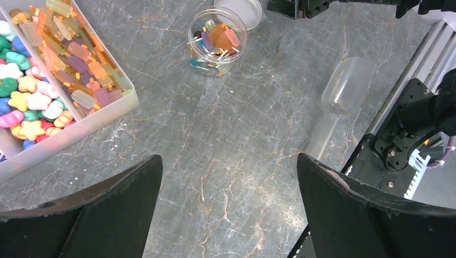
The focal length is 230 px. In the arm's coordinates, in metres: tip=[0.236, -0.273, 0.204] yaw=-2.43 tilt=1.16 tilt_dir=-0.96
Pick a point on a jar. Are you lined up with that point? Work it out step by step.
Jar: pixel (217, 47)
Going straight down, the gripper lands at: (200, 177)
Error right in the picture ≈ 0.018 m
Error up in the picture ≈ 0.191 m
Picture right, in the arm's axes = (cos(yaw), sin(yaw)) = (cos(-2.43), sin(-2.43)) = (-0.757, -0.653)
Picture up, in the arm's axes = (-sin(yaw), cos(yaw)) = (0.653, -0.757)
Move = error right × picture right + error up × picture up = 0.018 × (-0.757, -0.653) + 0.191 × (0.653, -0.757) = (0.111, -0.156) m
Goal = tip + move = (0.236, -0.273) + (0.111, -0.156) = (0.347, -0.429) m
Length of the move = √(0.111² + (-0.156)²) = 0.191 m
Lined up (within 0.02 m)? 0.191 ≥ 0.02, so no
